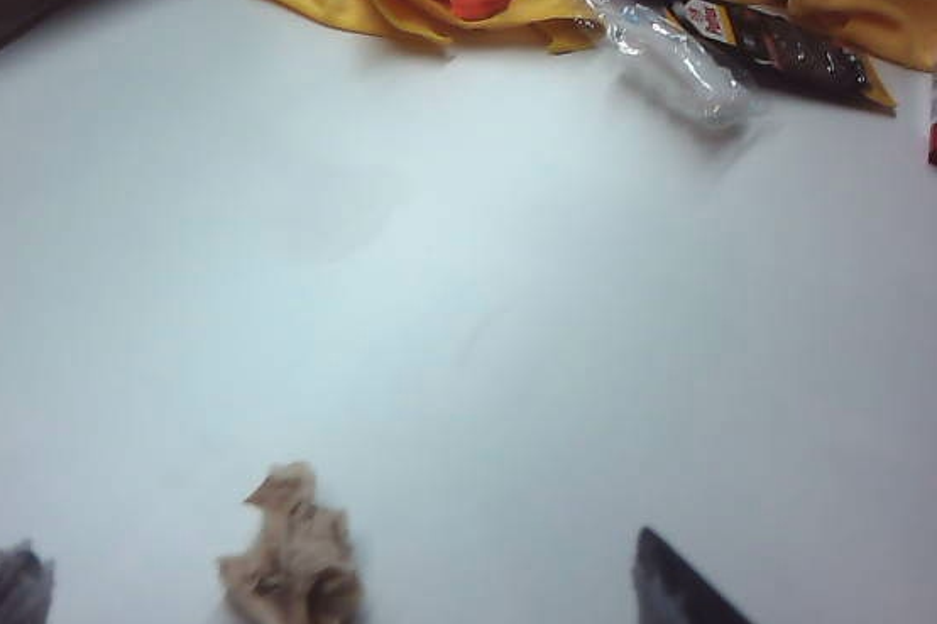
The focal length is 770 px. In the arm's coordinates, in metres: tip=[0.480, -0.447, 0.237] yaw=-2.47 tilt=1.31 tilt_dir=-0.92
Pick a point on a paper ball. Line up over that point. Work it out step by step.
Paper ball: at (293, 570)
Spot straight below the gripper: below the image
Error right in the image ≈ -0.014 m
Error up in the image ≈ 0.066 m
Image right, in the arm's axes = (cos(yaw), sin(yaw)) = (cos(-2.47), sin(-2.47)) = (-0.783, -0.622)
Image up, in the arm's axes = (-sin(yaw), cos(yaw)) = (0.622, -0.783)
Move = error right × image right + error up × image up = -0.014 × (-0.783, -0.622) + 0.066 × (0.622, -0.783) = (0.052, -0.043) m
Goal = tip + move = (0.480, -0.447) + (0.052, -0.043) = (0.532, -0.490) m
Length of the move = √(0.052² + (-0.043)²) = 0.067 m
Lined up before moving (within 0.02 m)? 0.067 ≥ 0.02, so no
